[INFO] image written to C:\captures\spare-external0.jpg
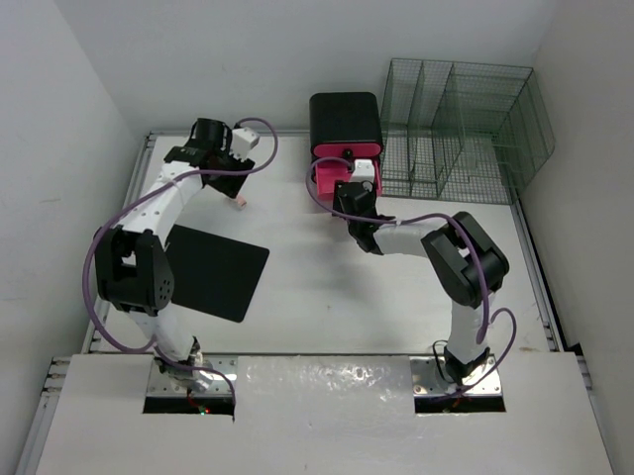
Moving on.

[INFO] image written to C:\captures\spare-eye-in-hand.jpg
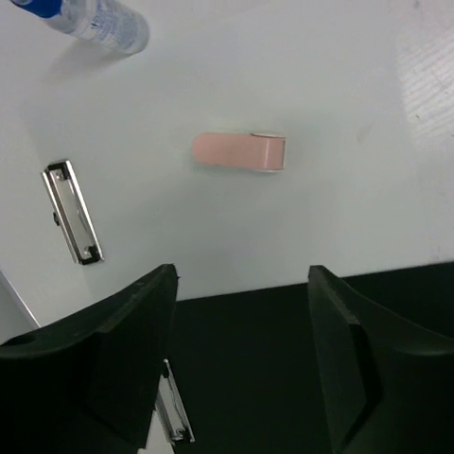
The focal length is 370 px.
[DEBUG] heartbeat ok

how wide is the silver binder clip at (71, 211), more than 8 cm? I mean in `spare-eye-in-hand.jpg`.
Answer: No.
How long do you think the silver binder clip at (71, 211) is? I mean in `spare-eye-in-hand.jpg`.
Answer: 9.4 cm.
